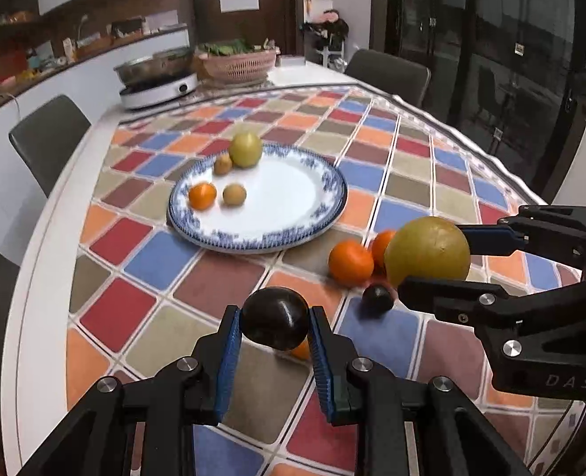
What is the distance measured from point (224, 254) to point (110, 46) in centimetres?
196.1

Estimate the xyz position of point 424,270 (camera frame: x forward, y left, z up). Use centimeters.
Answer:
(12.8, -6.8, -1.6)

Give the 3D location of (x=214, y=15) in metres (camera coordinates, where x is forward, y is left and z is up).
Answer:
(1.605, 0.598, 1.831)

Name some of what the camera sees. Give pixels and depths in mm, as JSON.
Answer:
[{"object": "steel pot", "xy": [157, 76], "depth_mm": 591}, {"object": "yellow-green fruit", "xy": [245, 149], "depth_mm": 344}, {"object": "dark purple fruit", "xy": [274, 318], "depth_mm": 105}, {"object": "blue-rimmed white plate", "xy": [290, 205], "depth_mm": 315}]

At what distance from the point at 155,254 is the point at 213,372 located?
22.6 cm

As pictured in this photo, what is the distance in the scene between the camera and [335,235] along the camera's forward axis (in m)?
0.29

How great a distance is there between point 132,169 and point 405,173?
0.44 meters

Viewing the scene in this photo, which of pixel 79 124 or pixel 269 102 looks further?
pixel 79 124

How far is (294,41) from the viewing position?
192.9 cm

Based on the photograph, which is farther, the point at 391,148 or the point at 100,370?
the point at 391,148

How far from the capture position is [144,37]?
4.013 ft

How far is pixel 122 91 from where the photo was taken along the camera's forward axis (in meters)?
0.62

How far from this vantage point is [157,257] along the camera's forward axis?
0.858 ft

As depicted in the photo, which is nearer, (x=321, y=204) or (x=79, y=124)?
(x=321, y=204)

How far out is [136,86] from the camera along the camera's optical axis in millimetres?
604

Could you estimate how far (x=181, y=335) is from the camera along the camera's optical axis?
0.20 m

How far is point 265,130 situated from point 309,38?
2009 mm

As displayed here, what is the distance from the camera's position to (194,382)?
7.0 centimetres
